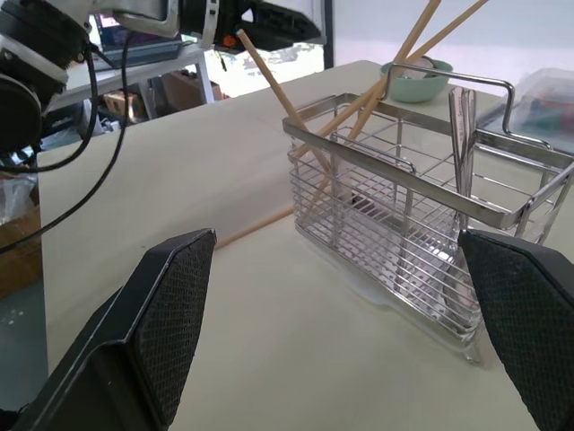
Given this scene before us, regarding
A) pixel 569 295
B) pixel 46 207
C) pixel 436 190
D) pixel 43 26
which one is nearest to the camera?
pixel 569 295

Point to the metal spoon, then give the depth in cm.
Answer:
(460, 125), 23.6 cm

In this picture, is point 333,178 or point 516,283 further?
point 333,178

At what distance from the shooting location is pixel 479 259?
9.1cm

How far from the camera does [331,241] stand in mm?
367

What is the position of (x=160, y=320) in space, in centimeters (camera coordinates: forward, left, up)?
(6.5, 2.3, -1.9)

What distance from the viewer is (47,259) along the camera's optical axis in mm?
410

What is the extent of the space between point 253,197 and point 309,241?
0.115 metres

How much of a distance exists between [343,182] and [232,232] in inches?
6.42

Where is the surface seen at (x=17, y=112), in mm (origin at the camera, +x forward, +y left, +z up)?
(274, 207, 81)

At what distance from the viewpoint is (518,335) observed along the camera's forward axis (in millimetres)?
74

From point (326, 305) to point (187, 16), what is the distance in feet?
0.952

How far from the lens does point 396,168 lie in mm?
226

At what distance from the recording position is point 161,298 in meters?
0.066

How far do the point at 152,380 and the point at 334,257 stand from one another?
31.5cm

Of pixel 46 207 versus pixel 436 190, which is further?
pixel 46 207

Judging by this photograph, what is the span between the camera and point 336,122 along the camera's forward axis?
1.022ft

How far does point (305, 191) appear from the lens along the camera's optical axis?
0.358 m
